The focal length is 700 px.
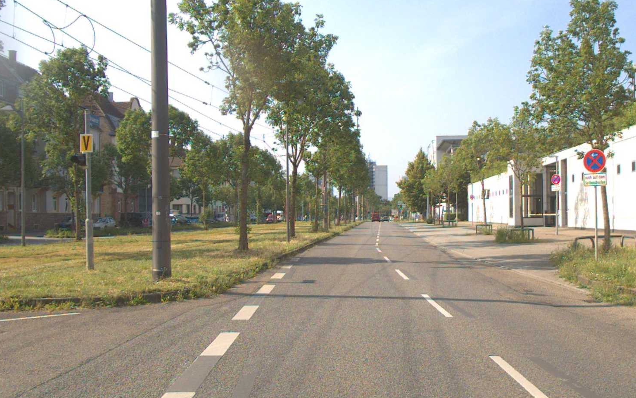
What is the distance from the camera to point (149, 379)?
681 centimetres

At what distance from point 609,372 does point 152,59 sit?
32.4ft

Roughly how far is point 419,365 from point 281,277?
10639 mm

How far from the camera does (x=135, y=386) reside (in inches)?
257

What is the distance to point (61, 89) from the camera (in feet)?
121

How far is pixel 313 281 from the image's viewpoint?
54.1ft

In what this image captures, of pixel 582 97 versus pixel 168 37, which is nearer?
pixel 168 37

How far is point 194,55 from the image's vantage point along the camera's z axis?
22.3m

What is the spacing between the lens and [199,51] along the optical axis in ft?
75.5

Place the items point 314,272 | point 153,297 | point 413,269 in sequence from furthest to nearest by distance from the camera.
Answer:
point 413,269
point 314,272
point 153,297

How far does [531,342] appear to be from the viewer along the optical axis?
8701 millimetres

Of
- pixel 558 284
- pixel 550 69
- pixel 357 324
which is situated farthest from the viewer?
pixel 550 69

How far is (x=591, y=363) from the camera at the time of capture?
7.42 metres

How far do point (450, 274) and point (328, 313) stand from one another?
8393 millimetres

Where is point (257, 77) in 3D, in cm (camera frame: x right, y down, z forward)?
(-190, -365, 2220)

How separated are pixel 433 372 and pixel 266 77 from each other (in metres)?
17.0

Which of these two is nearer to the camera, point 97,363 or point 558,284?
point 97,363

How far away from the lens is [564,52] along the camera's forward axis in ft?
74.6

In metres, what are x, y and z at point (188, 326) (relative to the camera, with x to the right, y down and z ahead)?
(-1.84, 1.73, 10.07)

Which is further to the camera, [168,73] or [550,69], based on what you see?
[550,69]

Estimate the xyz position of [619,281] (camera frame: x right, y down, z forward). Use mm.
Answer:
(6260, 1644, 14169)

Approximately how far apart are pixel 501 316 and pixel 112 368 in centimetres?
627

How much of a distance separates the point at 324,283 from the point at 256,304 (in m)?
3.83
